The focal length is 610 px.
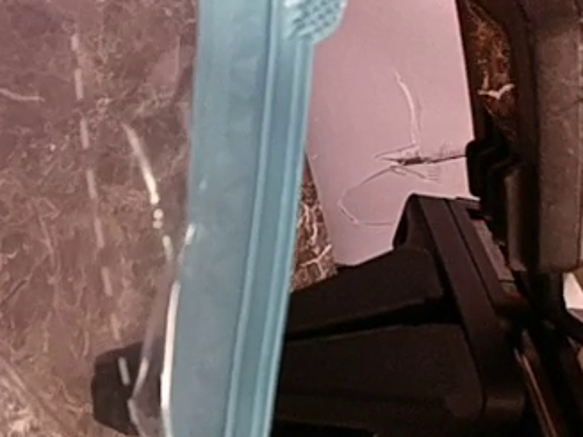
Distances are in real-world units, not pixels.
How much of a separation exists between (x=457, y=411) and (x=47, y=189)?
0.858 ft

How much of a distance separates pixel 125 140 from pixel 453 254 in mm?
276

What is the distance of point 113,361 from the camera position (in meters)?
0.130

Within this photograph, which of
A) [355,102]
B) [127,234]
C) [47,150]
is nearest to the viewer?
[47,150]

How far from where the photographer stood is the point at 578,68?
71mm

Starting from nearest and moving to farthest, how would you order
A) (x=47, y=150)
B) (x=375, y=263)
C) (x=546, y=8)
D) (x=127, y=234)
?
(x=546, y=8) → (x=375, y=263) → (x=47, y=150) → (x=127, y=234)

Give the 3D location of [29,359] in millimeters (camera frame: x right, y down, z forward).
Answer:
(-130, 69, 279)

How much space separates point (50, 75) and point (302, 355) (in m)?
0.259

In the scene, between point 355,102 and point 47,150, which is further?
point 355,102

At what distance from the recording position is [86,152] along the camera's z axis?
1.106 feet

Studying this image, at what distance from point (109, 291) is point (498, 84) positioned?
29.3 centimetres

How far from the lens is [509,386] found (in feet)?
0.359

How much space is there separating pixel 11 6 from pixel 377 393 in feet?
0.933

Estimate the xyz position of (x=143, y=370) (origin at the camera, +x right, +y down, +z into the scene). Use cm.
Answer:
(-3.2, 3.3, 12.7)

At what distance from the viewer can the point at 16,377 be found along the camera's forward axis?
0.884ft

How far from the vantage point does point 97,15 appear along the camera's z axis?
355 millimetres

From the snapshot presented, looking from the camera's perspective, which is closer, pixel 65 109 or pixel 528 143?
pixel 528 143

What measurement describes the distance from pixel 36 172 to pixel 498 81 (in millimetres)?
266

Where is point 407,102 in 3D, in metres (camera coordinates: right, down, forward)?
(0.131, -0.130, 0.674)

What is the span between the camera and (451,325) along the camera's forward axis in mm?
120

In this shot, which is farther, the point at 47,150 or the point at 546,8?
the point at 47,150

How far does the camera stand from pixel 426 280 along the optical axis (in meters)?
0.131

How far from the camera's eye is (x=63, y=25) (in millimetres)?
325
